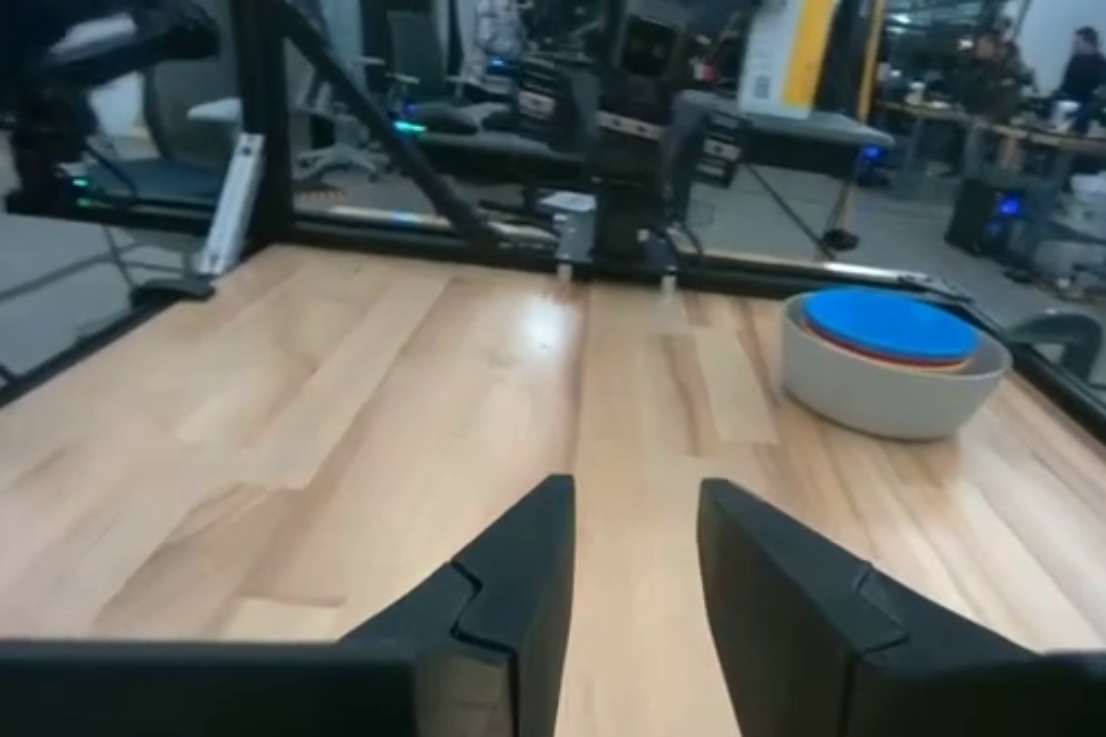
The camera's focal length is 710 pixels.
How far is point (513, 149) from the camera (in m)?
1.078
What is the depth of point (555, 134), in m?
0.533
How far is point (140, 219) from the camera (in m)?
0.748
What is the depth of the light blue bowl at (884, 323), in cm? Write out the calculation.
True size ≈ 12.0 cm
Edges: (800, 309), (977, 344)
Size in the image = √((977 − 800)² + (344 − 309)²) = 180 px
Depth = focal length × true size / size in the image = 710 × 12.0 / 180 = 47.3 cm
